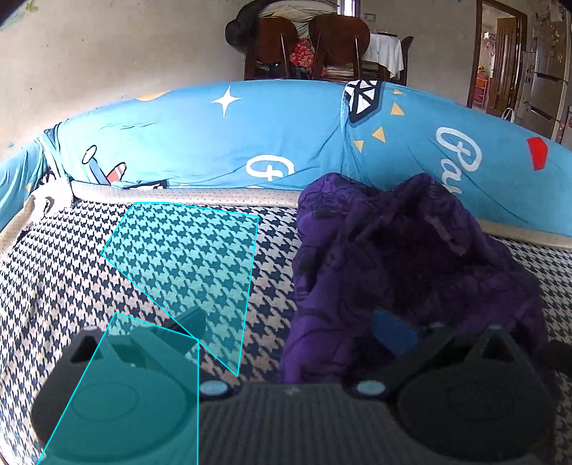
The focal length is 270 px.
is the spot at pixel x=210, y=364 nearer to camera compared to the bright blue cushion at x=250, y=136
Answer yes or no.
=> Yes.
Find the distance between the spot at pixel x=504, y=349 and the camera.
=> 6.6 cm.
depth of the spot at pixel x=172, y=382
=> 5.7 cm.
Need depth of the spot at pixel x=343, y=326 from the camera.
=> 15.6 cm.
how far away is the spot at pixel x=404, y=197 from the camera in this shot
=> 26.4 cm.
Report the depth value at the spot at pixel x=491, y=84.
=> 287.9 cm.
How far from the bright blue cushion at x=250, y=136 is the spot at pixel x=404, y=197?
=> 24.5 cm.
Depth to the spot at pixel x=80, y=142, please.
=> 42.2 cm.
